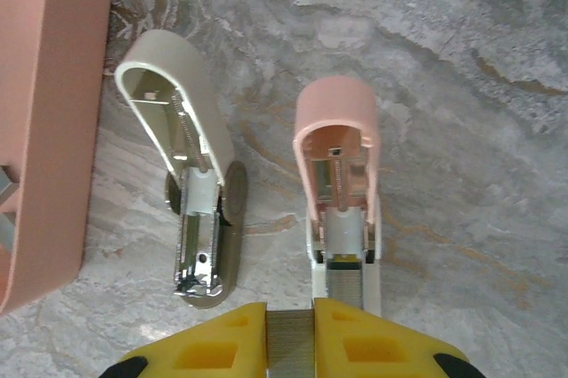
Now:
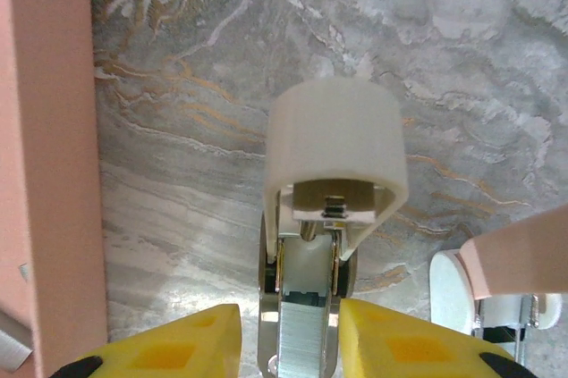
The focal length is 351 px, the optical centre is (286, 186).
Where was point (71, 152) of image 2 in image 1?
[72, 107]
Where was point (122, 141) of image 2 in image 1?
[113, 114]
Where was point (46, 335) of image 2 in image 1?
[28, 200]
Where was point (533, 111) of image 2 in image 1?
[395, 99]
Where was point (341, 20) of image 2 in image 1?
[255, 37]
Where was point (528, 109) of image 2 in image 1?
[390, 97]
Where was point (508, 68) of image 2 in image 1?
[374, 68]
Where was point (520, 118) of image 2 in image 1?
[384, 104]
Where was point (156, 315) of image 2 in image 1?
[116, 238]
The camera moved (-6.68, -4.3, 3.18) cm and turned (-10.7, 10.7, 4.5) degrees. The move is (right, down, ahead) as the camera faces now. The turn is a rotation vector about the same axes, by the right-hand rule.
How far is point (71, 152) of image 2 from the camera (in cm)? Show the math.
In image 1: (72, 107)
Lens distortion: small
Without the rotation = (72, 107) rotated by (10.7, -10.7, -4.5) degrees = (-60, 40)
Disparity in x = -60 − 71 = -131 px
Pixels from centre = -60 − 286 = -346 px
Depth = (focal length × move right − pixels from centre × move ahead) / disparity = (351 × (-6.68) − (-346) × 3.18) / (-131) = (-2344.68 − (-1100.28)) / (-131) = -1244.4 / (-131) = 9.5 cm
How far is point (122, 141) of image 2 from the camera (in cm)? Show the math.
In image 1: (113, 114)
Lens distortion: small
Without the rotation = (113, 114) rotated by (10.7, -10.7, -4.5) degrees = (-1, 47)
Disparity in x = -1 − 122 = -123 px
Pixels from centre = -1 − 286 = -287 px
Depth = (focal length × move right − pixels from centre × move ahead) / disparity = (351 × (-6.68) − (-287) × 3.18) / (-123) = (-2344.68 − (-912.66)) / (-123) = -1432.02 / (-123) = 11.6 cm
